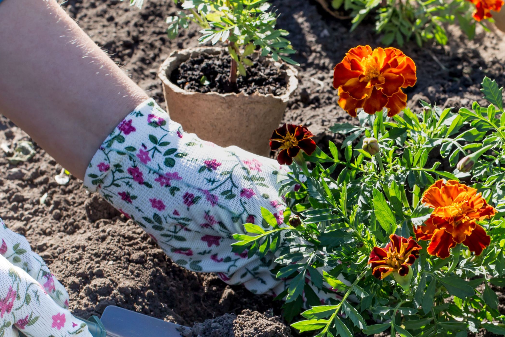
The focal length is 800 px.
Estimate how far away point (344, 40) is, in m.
0.94
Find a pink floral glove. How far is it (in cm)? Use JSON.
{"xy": [189, 192], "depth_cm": 62.5}
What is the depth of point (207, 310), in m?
0.64
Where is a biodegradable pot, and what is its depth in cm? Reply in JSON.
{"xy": [224, 108], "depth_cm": 73.9}
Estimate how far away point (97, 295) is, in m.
0.61
